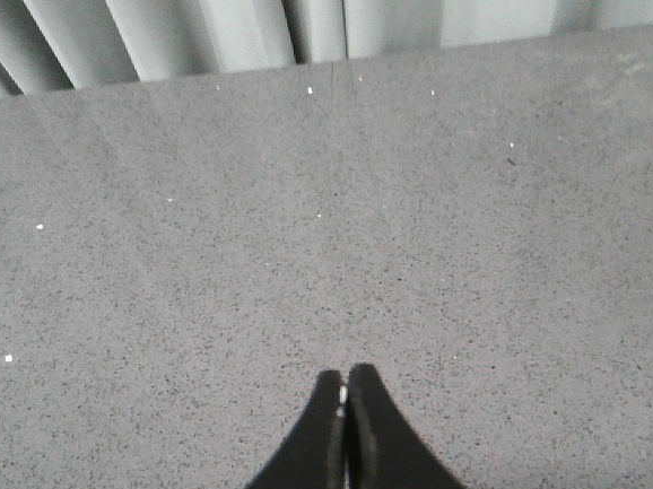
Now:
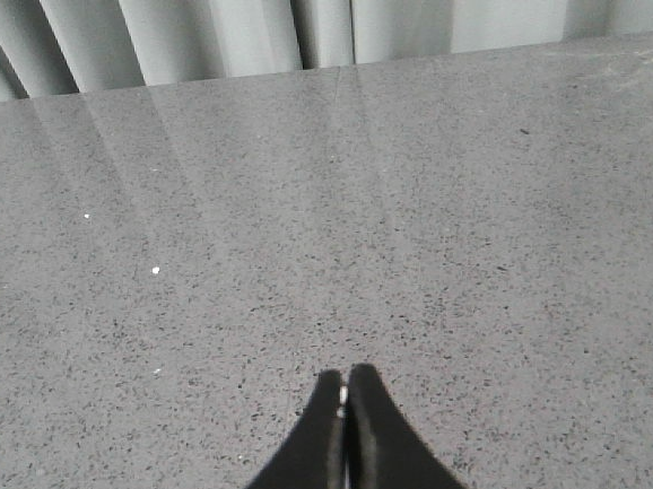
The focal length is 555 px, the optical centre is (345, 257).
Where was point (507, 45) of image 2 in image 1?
[497, 36]
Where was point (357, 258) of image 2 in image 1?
[367, 311]
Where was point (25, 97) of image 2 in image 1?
[19, 94]
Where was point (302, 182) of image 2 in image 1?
[310, 219]
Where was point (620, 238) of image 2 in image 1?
[588, 294]
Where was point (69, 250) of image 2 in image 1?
[110, 297]
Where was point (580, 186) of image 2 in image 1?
[557, 233]
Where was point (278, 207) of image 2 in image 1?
[292, 249]
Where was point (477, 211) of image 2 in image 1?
[468, 260]
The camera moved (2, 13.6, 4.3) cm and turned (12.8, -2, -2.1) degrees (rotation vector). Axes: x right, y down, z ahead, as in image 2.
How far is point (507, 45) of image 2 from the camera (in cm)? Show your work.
Same point in image 1: (497, 36)
Lens distortion: small
Without the rotation = (497, 36) rotated by (-12.8, 2, 2.1) degrees = (514, 174)
Shift in y = 174 - 45 = 129 px
Pixels from centre = 174 - 257 = -83 px
Depth = (focal length · move down - pixels from centre · move ahead) / shift = (555 · 13.6 - (-83) · 4.3) / 129 = (7548 - (-356.9)) / 129 = 7904.9 / 129 = 61.3 cm
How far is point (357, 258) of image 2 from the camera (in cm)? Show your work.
Same point in image 1: (367, 311)
Lens distortion: small
Without the rotation = (367, 311) rotated by (-12.8, 2, 2.1) degrees = (384, 443)
Shift in y = 443 - 258 = 185 px
Pixels from centre = 443 - 257 = 186 px
Depth = (focal length · move down - pixels from centre · move ahead) / shift = (555 · 13.6 - 186 · 4.3) / 185 = (7548 - 799.8) / 185 = 6748.2 / 185 = 36.5 cm
